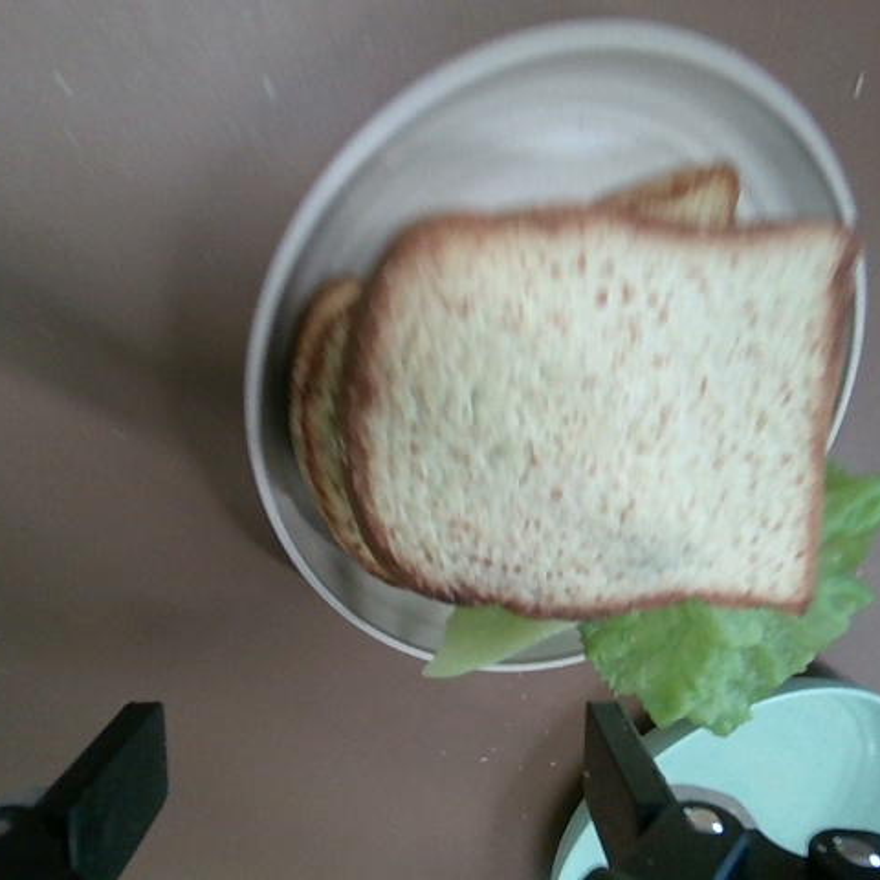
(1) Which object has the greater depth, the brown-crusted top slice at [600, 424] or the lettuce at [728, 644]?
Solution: My answer is the lettuce.
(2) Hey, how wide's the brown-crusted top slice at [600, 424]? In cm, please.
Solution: Roughly 10.5 cm.
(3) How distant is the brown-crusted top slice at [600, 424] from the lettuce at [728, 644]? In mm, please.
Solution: About 80 mm, straight-line.
